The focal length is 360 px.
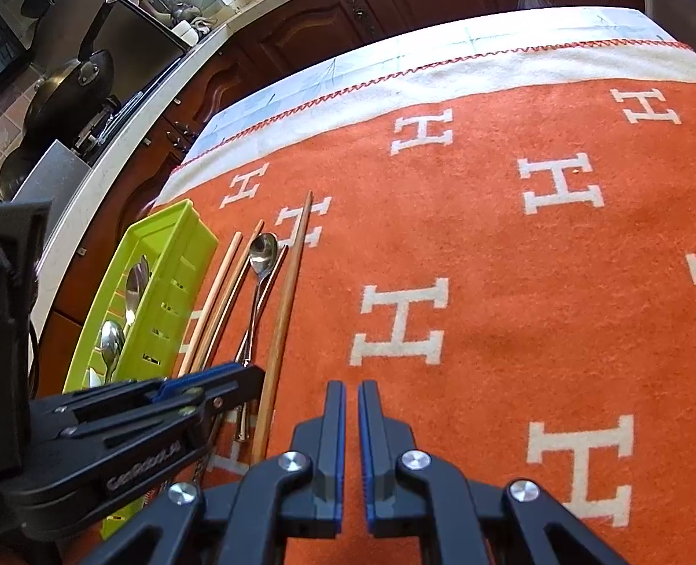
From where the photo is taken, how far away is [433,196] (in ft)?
0.664

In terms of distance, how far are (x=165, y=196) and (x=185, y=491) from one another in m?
0.439

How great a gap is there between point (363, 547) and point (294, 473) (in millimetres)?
85

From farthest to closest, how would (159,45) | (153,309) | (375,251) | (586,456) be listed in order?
(159,45) → (153,309) → (375,251) → (586,456)

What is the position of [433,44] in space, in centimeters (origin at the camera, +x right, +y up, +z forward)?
(9.3, 26.4, 31.9)

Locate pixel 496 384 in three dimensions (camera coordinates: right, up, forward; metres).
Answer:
(0.062, -0.042, 0.135)

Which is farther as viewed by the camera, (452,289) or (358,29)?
(358,29)

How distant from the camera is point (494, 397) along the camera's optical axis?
0.132 m

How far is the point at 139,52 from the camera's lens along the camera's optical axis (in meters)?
0.683

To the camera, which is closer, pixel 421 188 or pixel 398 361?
pixel 398 361

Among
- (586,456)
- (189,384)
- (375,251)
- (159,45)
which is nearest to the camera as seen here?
(586,456)

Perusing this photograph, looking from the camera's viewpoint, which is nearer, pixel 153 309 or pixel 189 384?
pixel 189 384

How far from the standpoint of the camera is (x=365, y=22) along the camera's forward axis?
71.2cm

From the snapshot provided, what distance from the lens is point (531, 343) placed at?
0.136 metres

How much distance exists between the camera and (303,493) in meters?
0.073

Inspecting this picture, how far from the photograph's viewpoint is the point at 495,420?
0.127 meters

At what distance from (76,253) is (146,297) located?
0.299 metres

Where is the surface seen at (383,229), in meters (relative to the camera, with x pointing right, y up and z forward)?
(0.021, 0.031, 0.207)

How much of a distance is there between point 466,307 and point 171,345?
0.680 ft

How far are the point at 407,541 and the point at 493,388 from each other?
0.244 ft

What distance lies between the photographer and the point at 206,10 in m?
0.796

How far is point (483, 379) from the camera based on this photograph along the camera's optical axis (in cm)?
13.8

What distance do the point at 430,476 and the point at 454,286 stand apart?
11.0 centimetres
